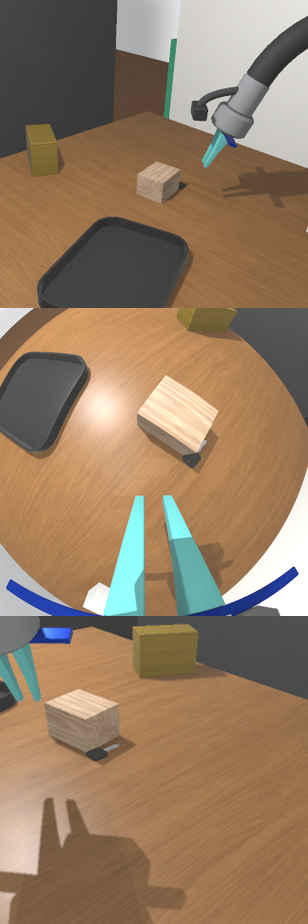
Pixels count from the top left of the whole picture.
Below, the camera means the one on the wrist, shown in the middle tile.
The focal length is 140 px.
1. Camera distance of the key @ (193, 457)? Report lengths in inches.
7.5
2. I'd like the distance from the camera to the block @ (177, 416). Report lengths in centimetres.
14.2
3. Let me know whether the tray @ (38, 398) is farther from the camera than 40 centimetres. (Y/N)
N
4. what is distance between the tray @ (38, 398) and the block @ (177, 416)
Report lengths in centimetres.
23.0
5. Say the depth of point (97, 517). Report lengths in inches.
7.0
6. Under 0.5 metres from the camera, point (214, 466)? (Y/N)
Y
